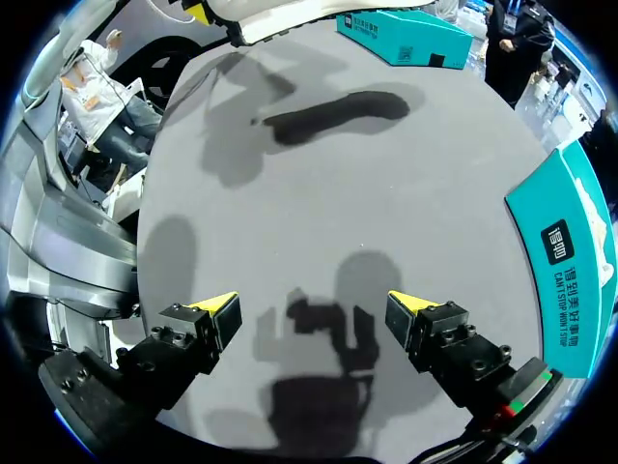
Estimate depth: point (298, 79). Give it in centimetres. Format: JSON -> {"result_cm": 36.8}
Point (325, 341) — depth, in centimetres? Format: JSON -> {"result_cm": 19.1}
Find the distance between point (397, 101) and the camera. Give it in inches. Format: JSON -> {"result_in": 12.4}
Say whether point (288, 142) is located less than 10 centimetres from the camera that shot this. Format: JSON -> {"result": false}
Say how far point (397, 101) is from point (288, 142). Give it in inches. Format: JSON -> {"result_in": 8.8}
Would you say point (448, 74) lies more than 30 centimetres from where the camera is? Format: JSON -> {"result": true}
